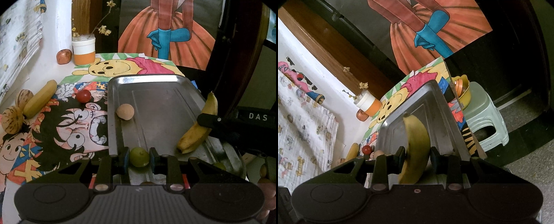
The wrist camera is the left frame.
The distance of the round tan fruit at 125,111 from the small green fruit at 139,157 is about nine centimetres.
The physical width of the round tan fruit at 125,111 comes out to three centimetres.
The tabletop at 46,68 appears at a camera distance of thirty-five centimetres.
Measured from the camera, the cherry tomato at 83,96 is twenty-three centimetres away.
